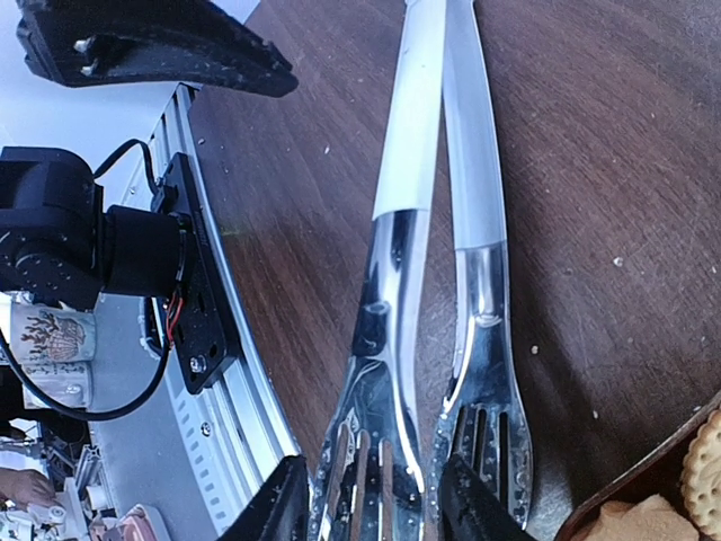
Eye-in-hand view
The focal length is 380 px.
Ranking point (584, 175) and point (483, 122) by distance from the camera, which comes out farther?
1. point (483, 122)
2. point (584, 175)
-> 1.
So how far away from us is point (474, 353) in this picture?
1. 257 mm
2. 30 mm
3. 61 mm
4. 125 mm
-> 4.
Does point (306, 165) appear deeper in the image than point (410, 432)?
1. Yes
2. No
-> 1.
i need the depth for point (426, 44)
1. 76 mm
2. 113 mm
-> 2.
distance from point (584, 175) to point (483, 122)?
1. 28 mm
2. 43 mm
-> 2.
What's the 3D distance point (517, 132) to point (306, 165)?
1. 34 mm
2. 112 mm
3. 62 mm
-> 2.
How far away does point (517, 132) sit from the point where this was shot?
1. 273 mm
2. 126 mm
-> 2.
